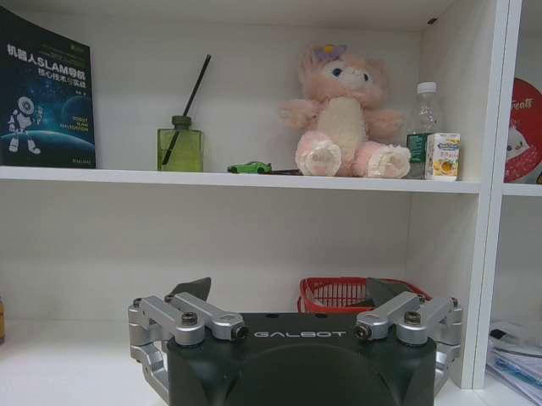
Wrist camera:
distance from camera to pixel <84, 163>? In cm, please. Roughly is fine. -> 68 cm
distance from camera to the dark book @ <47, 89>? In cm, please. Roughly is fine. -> 61 cm
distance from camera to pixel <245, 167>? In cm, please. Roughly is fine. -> 58 cm
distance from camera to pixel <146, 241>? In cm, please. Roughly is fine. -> 75 cm
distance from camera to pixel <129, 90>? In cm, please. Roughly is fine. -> 71 cm
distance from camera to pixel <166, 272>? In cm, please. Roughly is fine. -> 76 cm
